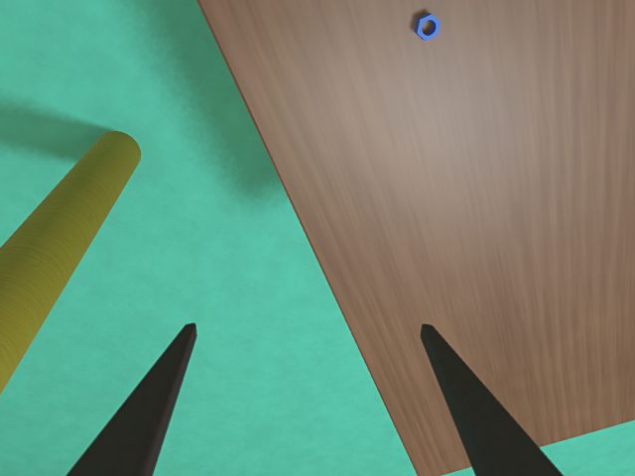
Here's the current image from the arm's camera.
The distance from the fingertips to the nut is 21 centimeters.
With respect to the fingers, the spot at (604, 225) is located on the right.
Between the spot at (576, 361) and the spot at (595, 113), the end-of-arm tool is nearest to the spot at (595, 113).
Looking down the gripper's axis, the fingertips are behind the spot at (604, 225) by 21 centimeters.
